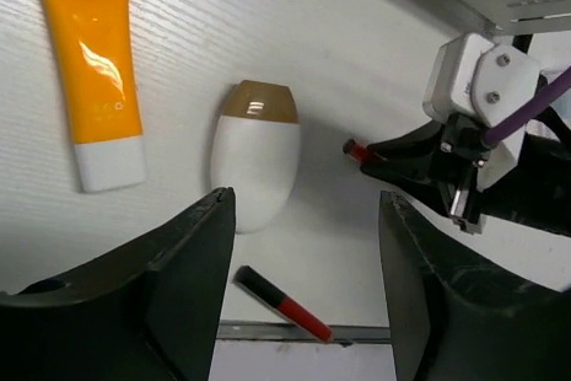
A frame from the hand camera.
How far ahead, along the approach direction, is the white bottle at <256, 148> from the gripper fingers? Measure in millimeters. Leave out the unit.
111
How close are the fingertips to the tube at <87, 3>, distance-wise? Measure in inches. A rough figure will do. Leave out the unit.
7
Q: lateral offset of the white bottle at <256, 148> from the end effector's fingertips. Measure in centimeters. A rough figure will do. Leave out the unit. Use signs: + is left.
4
